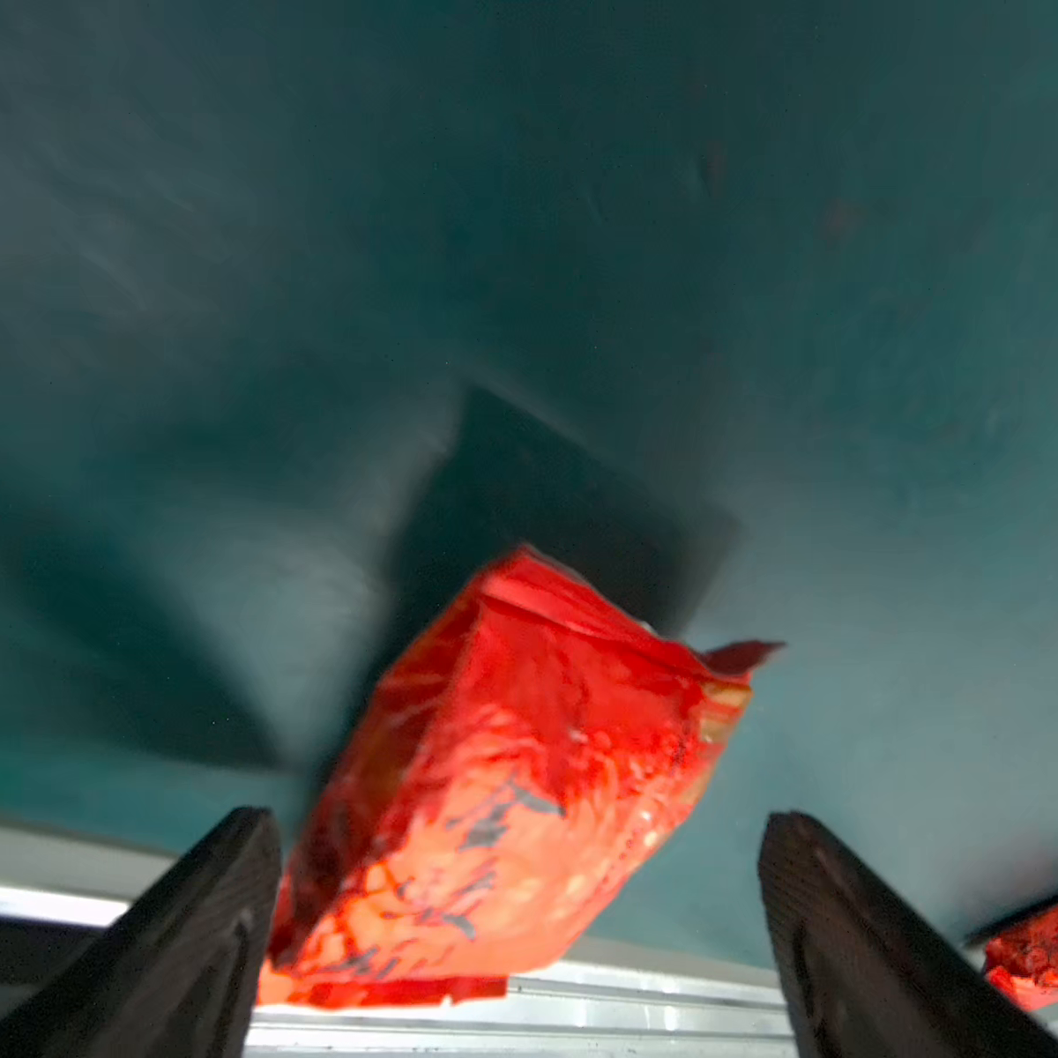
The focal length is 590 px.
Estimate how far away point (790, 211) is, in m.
0.072
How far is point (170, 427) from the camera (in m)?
0.069
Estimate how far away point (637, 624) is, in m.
0.080
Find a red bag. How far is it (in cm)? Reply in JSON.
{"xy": [527, 762], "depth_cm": 7.8}
